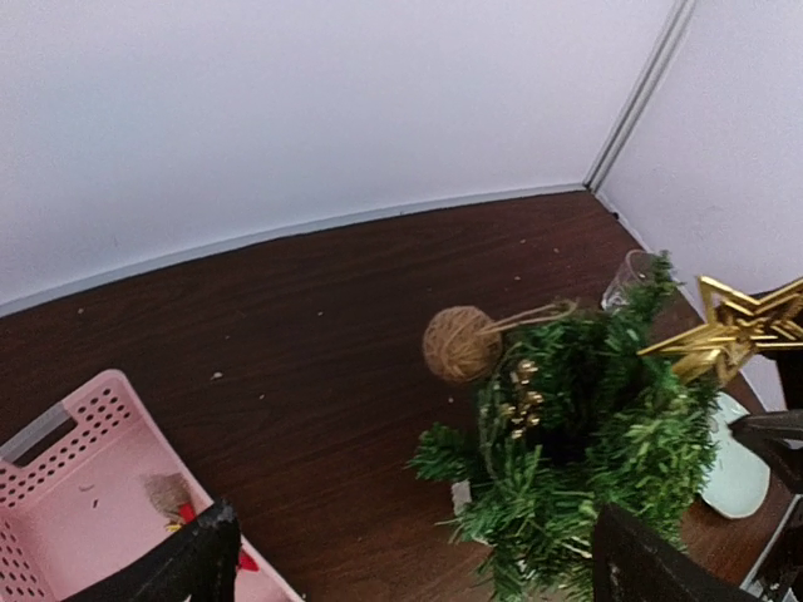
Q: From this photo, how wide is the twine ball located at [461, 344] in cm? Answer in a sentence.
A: The twine ball located at [461, 344] has a width of 5.3 centimetres.
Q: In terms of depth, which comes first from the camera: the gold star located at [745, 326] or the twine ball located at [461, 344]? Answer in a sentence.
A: Between the gold star located at [745, 326] and the twine ball located at [461, 344], the one closer to the camera is the gold star.
